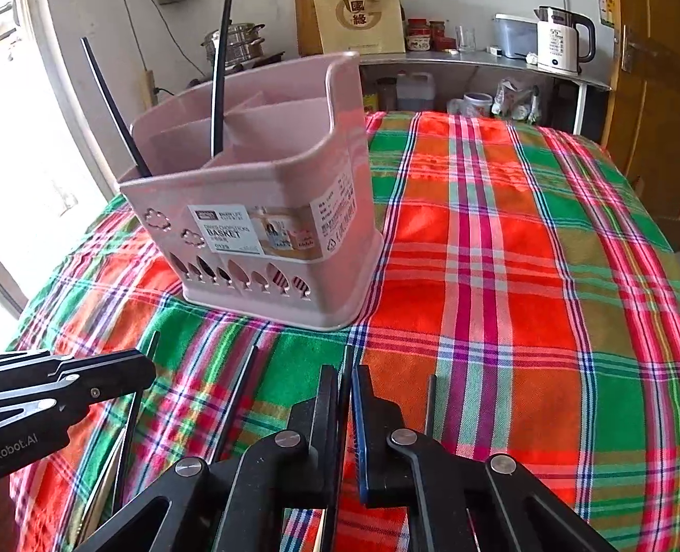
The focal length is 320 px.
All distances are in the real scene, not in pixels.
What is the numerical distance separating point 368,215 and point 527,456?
0.566 ft

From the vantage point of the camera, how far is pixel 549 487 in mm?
101

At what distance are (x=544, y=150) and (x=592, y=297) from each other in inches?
9.71

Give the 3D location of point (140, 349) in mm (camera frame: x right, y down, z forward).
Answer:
(-151, 53, 203)

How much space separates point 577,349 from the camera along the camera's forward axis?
145 millimetres

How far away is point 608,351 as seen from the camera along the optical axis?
138 millimetres

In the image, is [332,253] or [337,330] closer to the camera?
[332,253]

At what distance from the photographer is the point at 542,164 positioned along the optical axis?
11.65 inches

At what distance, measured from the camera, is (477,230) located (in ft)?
0.757

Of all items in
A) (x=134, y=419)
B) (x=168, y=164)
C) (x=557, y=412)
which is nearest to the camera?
(x=557, y=412)

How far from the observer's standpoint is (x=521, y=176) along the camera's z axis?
0.925ft

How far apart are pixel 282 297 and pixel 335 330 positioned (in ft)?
0.123

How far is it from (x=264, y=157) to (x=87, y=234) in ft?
1.288

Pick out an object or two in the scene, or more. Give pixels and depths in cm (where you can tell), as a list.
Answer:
- desk (525, 269): 19.5 cm
- electric kettle (563, 39)

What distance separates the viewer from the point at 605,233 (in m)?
0.208

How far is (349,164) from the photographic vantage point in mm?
156

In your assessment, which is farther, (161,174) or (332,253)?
(161,174)

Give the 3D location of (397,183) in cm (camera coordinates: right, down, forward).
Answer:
(5.5, -8.9, 29.4)
